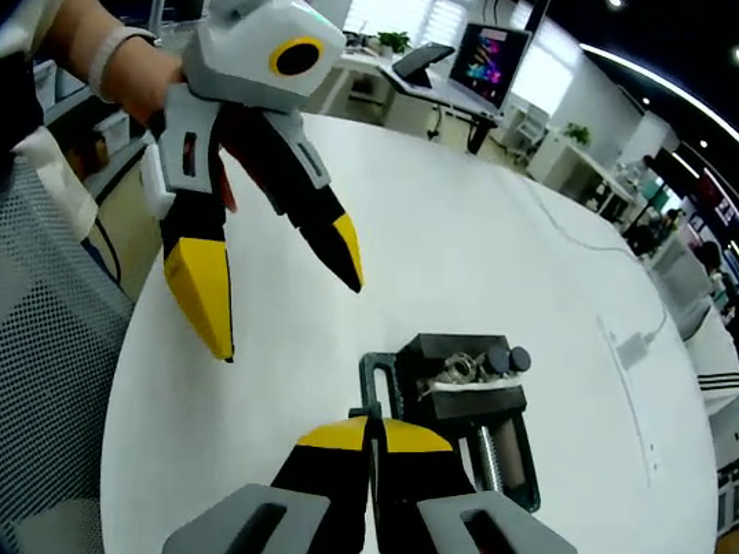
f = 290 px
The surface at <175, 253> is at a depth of 0.089 m.
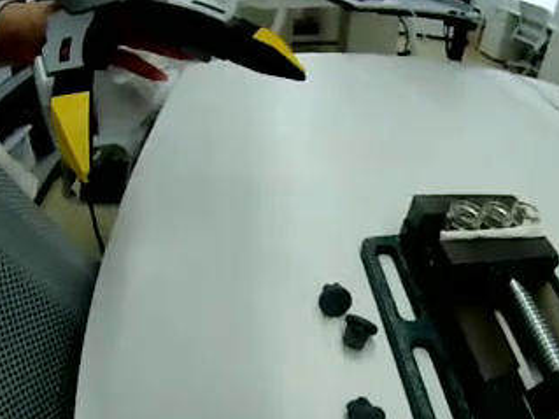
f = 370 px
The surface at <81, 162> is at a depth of 0.149 m.
